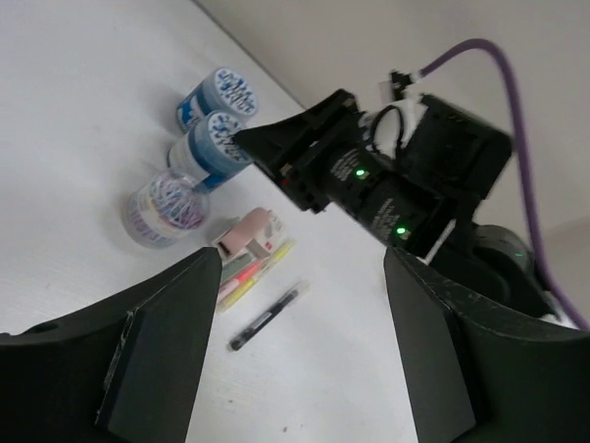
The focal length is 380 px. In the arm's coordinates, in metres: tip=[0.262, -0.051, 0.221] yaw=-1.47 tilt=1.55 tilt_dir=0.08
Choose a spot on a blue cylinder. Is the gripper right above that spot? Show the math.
Blue cylinder: at (208, 154)
Spot straight below the gripper: (78, 365)
Error right in the image ≈ 0.031 m
Error up in the image ≈ 0.195 m
Image right, in the arm's axes = (cos(yaw), sin(yaw)) = (cos(-1.47), sin(-1.47)) = (0.101, -0.995)
Image up, in the arm's axes = (-sin(yaw), cos(yaw)) = (0.995, 0.101)
Move = error right · image right + error up · image up = 0.031 · (0.101, -0.995) + 0.195 · (0.995, 0.101) = (0.197, -0.011) m
New position = tip + move = (0.262, -0.051) + (0.197, -0.011) = (0.459, -0.062) m
Length of the move = √(0.197² + (-0.011)²) = 0.197 m
Lined up (within 0.02 m)? 0.197 ≥ 0.02, so no
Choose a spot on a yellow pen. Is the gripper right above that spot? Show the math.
Yellow pen: at (288, 244)
Spot straight below the gripper: (78, 365)
Error right in the image ≈ 0.190 m
Error up in the image ≈ 0.188 m
Image right, in the arm's axes = (cos(yaw), sin(yaw)) = (cos(-1.47), sin(-1.47)) = (0.101, -0.995)
Image up, in the arm's axes = (-sin(yaw), cos(yaw)) = (0.995, 0.101)
Move = error right · image right + error up · image up = 0.190 · (0.101, -0.995) + 0.188 · (0.995, 0.101) = (0.206, -0.170) m
New position = tip + move = (0.262, -0.051) + (0.206, -0.170) = (0.468, -0.221) m
Length of the move = √(0.206² + (-0.170)²) = 0.267 m
Lined up (within 0.02 m)? 0.267 ≥ 0.02, so no
